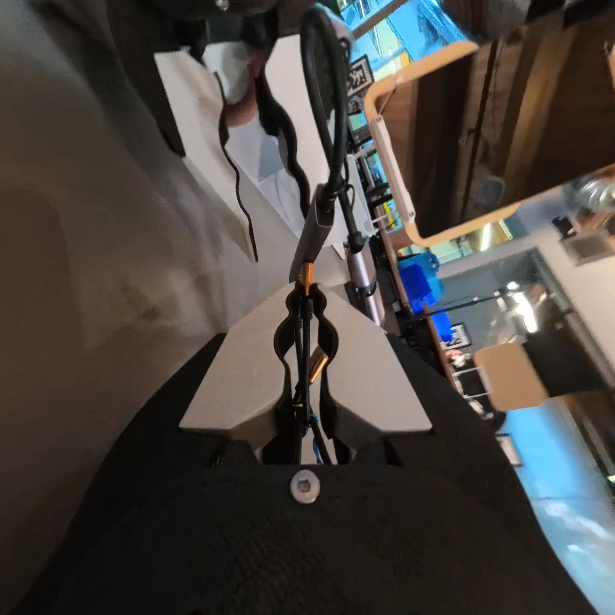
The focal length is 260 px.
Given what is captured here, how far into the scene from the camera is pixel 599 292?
298.5 cm

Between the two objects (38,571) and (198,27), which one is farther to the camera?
(198,27)

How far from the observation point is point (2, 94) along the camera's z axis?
11.2 centimetres

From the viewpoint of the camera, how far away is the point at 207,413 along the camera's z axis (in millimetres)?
68

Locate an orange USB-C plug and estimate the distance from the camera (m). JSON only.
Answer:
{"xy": [306, 278], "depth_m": 0.141}

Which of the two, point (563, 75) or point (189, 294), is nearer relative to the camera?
point (189, 294)

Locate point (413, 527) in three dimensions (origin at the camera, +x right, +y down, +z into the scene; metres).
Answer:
(0.018, 0.038, 0.045)

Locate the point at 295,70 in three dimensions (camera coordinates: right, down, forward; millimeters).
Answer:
(-6, -119, 129)

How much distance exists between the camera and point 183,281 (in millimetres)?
167

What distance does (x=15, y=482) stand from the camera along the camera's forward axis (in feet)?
0.267

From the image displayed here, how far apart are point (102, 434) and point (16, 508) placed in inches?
1.10

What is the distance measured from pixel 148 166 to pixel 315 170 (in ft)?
0.376

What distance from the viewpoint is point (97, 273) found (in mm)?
122

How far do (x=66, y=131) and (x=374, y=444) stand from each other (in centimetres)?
19.6

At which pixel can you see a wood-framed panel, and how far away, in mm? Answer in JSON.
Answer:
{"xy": [389, 159], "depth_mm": 502}

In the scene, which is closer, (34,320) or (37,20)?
(34,320)

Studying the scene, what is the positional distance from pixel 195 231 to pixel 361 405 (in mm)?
177

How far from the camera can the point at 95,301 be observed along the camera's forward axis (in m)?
0.118

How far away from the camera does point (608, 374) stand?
279.5 cm
